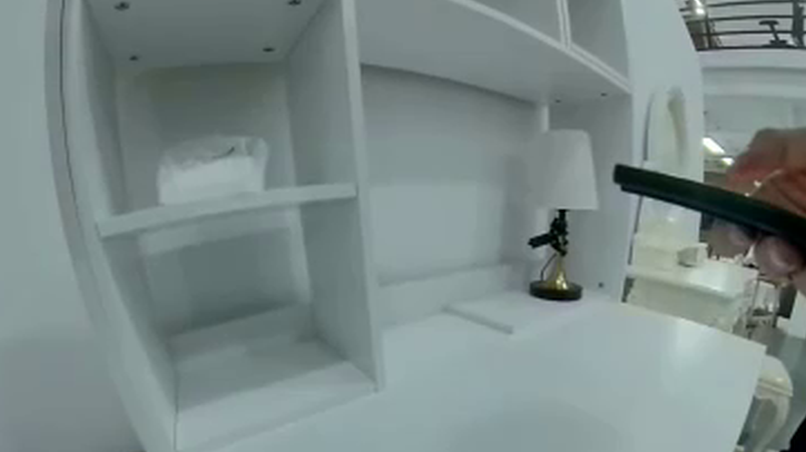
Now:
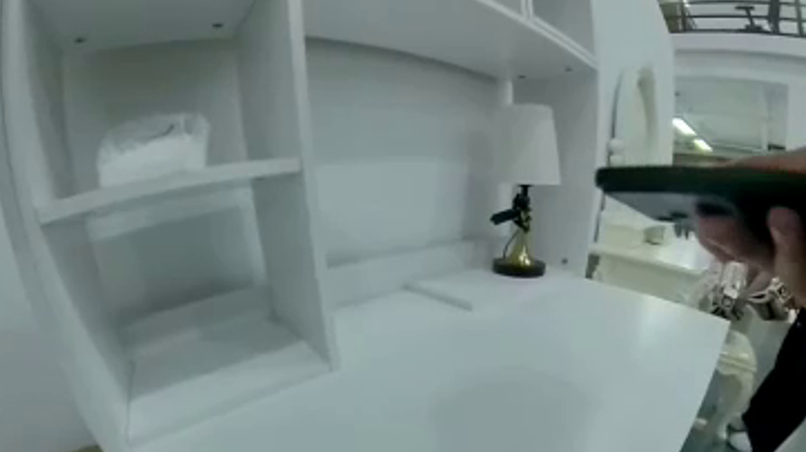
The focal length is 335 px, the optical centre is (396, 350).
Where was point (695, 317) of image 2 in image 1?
[730, 341]
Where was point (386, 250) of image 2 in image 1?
[425, 272]
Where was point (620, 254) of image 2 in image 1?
[653, 277]
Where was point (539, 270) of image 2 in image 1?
[576, 294]
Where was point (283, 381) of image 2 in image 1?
[330, 399]
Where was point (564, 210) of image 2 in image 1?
[600, 234]
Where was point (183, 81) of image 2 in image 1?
[235, 103]
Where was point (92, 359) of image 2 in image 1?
[145, 370]
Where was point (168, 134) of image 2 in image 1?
[228, 156]
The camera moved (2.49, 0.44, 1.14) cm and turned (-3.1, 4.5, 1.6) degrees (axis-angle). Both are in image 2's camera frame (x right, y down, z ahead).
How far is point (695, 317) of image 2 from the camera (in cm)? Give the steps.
Same point in image 1: (730, 341)
Lens distortion: too large to triangulate
Depth ≈ 58.3 cm
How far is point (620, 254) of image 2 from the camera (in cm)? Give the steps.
Same point in image 1: (653, 277)
Lens distortion: too large to triangulate
Depth ≈ 121.5 cm
